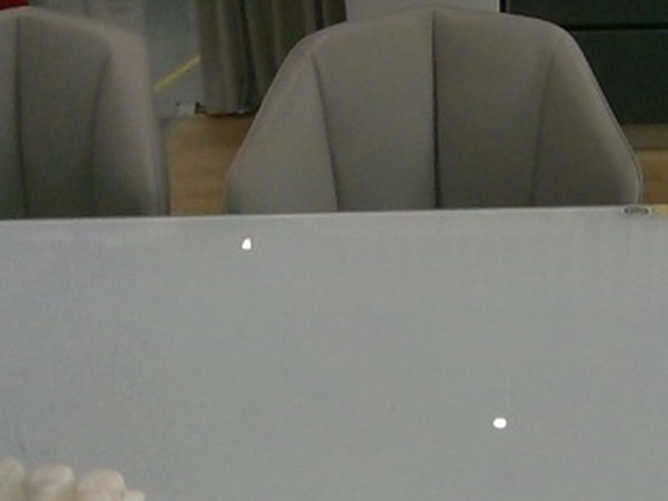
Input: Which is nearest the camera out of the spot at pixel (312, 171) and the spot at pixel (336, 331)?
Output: the spot at pixel (336, 331)
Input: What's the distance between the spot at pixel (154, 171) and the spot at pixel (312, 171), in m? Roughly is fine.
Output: about 0.19 m
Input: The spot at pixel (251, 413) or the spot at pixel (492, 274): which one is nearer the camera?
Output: the spot at pixel (251, 413)
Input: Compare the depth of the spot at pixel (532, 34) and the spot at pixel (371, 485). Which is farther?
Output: the spot at pixel (532, 34)
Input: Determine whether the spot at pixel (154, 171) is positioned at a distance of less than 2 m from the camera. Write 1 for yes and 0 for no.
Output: 1
